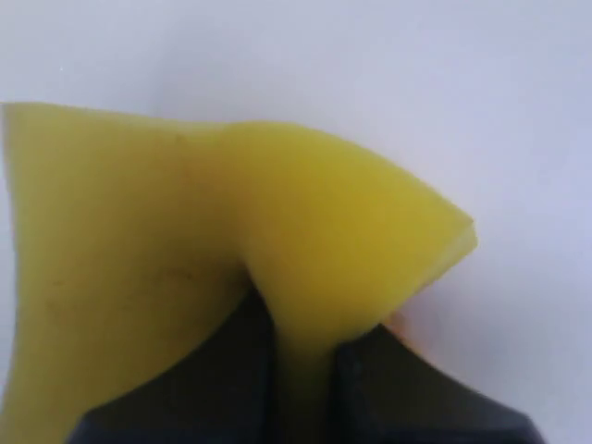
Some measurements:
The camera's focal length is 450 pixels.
From where the picture was taken, the surface at (370, 45) is about 145 millimeters away.
The actual distance between the surface at (567, 74) and the surface at (135, 104) is close to 146 millimeters.
The surface at (170, 19) lies at a distance from the surface at (426, 73) of about 96 millimeters.
The photo places the surface at (426, 73) at a depth of 139 millimeters.
